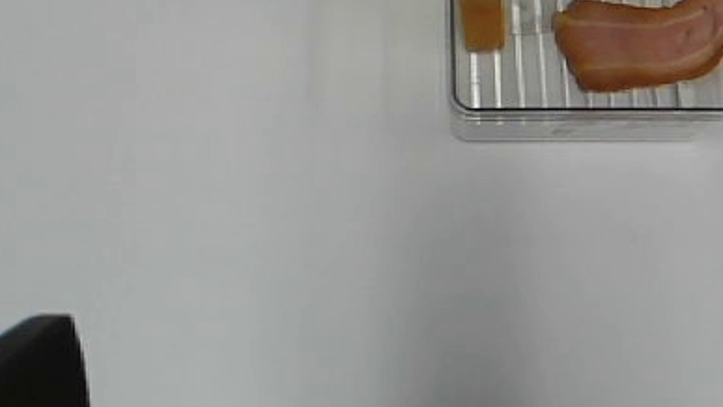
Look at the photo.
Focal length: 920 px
Suppose a camera move to centre the longer bacon strip is too small. Which side of centre will the longer bacon strip still be on, right or left? -> right
Which way should the longer bacon strip be pushed to move it toward the nearest side edge of the photo, left or right? -> right
